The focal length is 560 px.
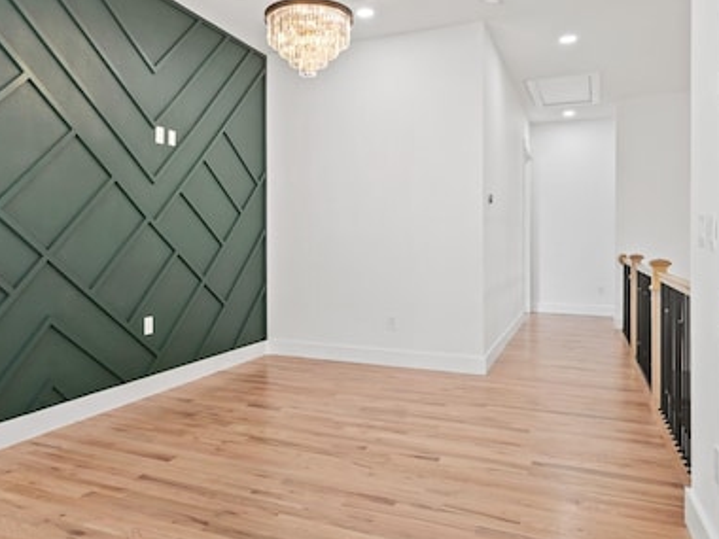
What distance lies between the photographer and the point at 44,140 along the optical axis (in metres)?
3.16

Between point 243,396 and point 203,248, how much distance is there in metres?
1.31

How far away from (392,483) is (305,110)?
3.85 m

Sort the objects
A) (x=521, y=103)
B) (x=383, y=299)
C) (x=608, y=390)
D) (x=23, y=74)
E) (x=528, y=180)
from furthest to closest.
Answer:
(x=528, y=180) → (x=521, y=103) → (x=383, y=299) → (x=608, y=390) → (x=23, y=74)

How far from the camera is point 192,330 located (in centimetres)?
452

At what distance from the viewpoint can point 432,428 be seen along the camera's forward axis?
3.44m

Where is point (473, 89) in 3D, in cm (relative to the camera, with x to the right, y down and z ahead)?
(96, -154, 478)

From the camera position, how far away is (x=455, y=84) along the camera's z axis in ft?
15.9

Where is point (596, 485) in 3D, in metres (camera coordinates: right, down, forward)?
(1.08, 0.99, 2.68)

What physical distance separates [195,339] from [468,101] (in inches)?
120

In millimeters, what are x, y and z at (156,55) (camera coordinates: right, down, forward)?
(-1525, -1598, 4022)

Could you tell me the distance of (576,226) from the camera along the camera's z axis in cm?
875

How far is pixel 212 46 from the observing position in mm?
4644

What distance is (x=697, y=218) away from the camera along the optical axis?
2081mm

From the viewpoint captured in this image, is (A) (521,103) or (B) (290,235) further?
(A) (521,103)

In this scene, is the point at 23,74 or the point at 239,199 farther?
the point at 239,199

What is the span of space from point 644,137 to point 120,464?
7088 mm

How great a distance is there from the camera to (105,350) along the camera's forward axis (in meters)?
3.66

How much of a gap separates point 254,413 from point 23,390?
1.38m

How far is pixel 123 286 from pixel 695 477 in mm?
3371

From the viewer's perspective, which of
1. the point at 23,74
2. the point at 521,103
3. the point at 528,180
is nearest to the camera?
the point at 23,74

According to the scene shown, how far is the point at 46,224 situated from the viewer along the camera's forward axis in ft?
10.5
